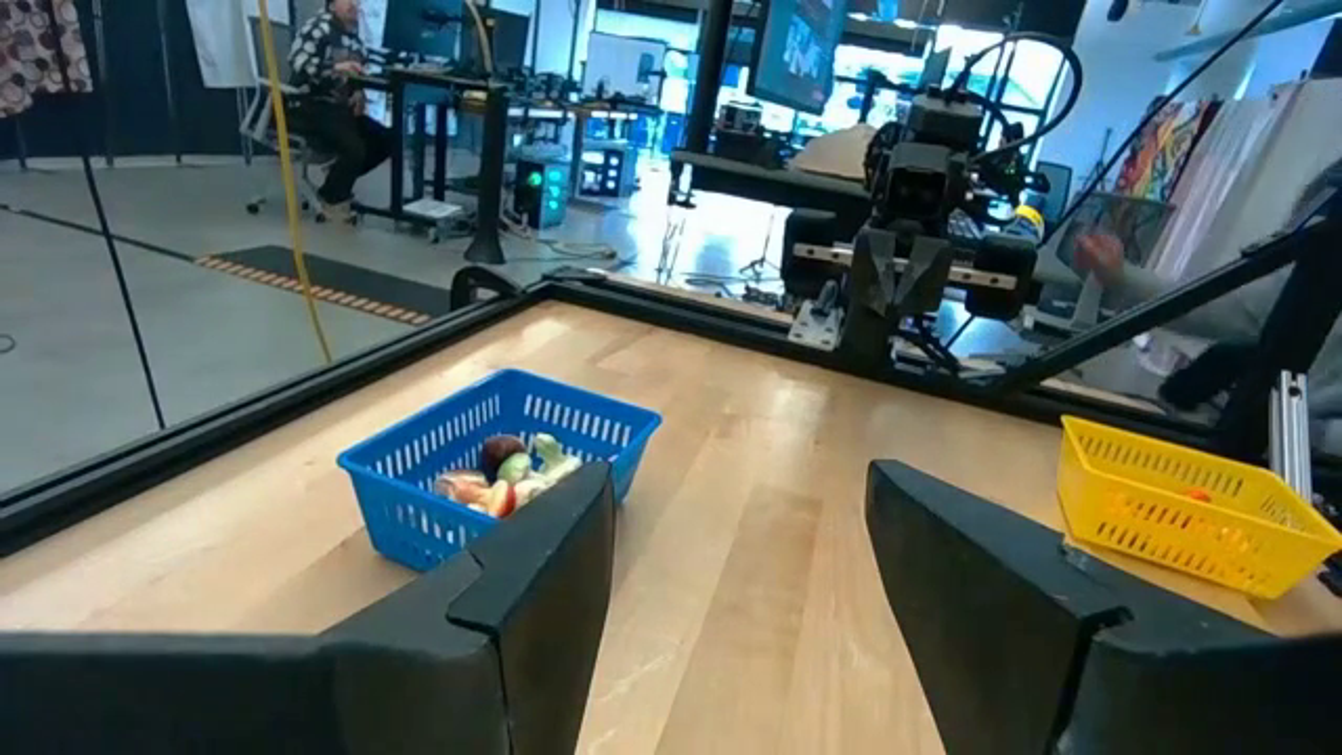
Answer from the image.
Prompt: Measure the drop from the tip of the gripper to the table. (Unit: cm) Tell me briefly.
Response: I'd estimate 18.0 cm.

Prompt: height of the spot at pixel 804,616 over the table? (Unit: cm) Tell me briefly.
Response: Its height is 0.0 cm.

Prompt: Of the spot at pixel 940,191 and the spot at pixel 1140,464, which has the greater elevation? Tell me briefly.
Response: It's the spot at pixel 940,191.

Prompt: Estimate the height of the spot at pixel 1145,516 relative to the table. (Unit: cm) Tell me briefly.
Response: Its height is 3.5 cm.

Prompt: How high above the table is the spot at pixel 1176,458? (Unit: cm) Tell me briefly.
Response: Its height is 4.4 cm.

